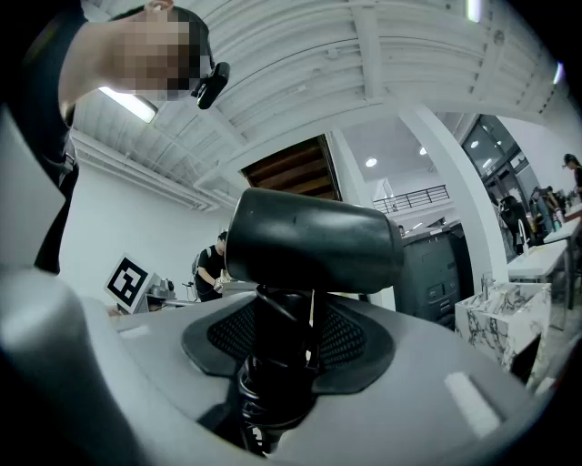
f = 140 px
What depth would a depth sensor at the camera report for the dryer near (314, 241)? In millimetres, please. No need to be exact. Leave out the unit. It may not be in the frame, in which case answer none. 76
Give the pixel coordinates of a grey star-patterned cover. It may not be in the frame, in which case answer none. none
